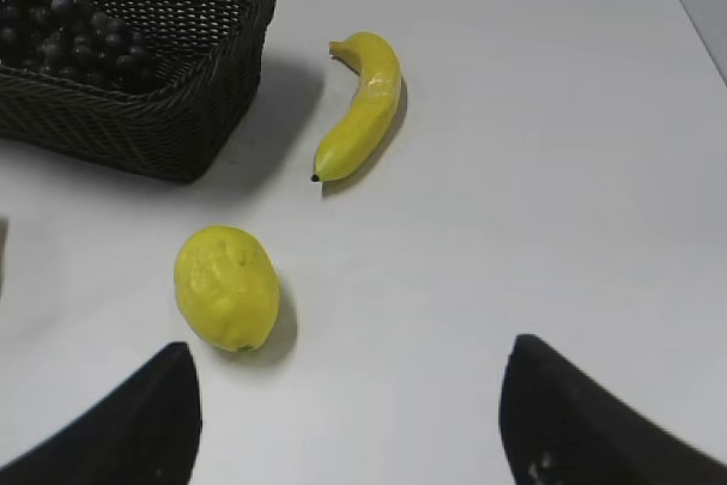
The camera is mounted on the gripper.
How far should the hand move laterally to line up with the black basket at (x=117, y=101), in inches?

5.8in left to line up with the black basket at (x=117, y=101).

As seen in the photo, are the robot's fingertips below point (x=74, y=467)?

No.

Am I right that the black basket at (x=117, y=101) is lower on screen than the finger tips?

No.

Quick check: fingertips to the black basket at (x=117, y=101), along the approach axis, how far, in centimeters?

The black basket at (x=117, y=101): 29.8cm.

